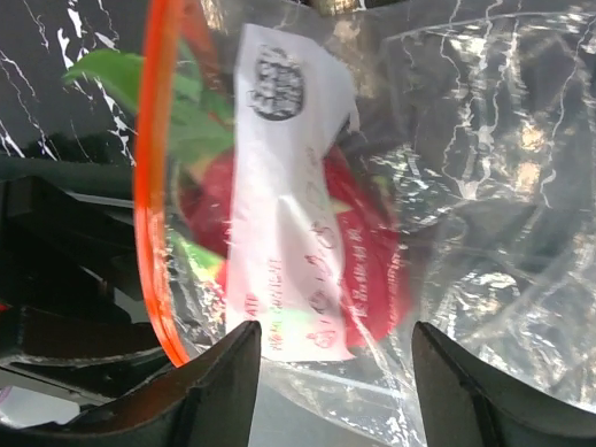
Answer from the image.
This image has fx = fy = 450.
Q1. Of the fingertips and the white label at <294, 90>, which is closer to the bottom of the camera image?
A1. the fingertips

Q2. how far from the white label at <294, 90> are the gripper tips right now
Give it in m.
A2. 0.095m

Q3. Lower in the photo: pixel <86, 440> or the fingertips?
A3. pixel <86, 440>

